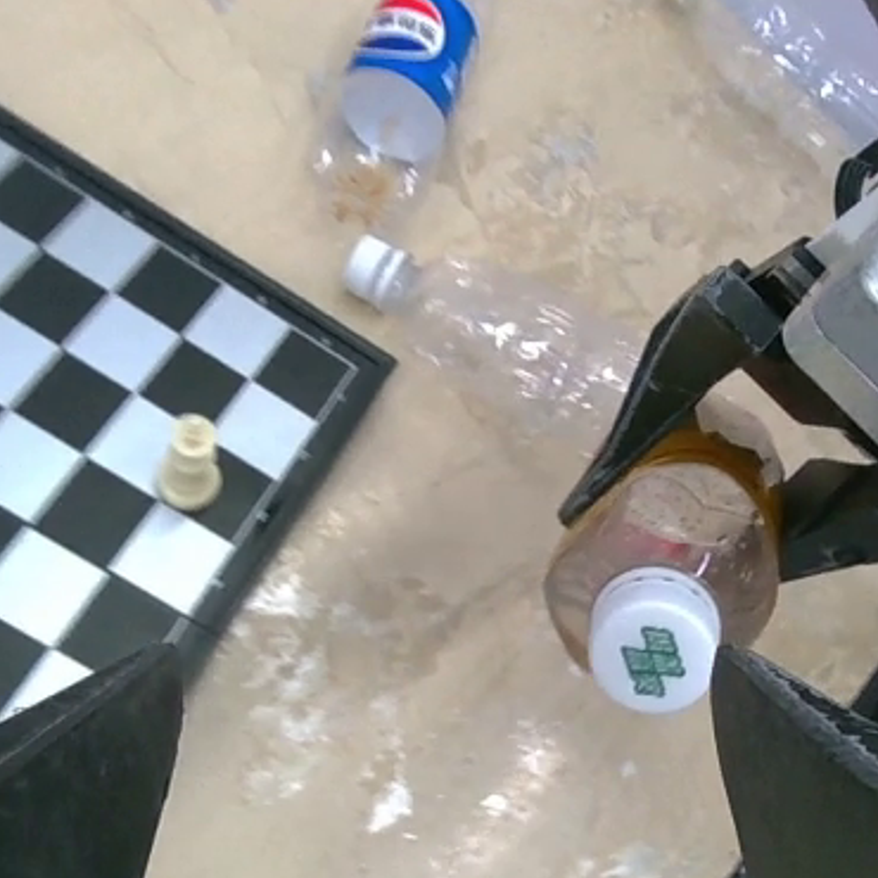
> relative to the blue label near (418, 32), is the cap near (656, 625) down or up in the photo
Down.
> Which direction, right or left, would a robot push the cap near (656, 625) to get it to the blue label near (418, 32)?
Left.
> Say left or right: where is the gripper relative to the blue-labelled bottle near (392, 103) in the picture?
Right.
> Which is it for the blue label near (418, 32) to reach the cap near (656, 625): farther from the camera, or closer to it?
Closer.
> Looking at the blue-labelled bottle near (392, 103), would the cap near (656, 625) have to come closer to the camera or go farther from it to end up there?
Farther.
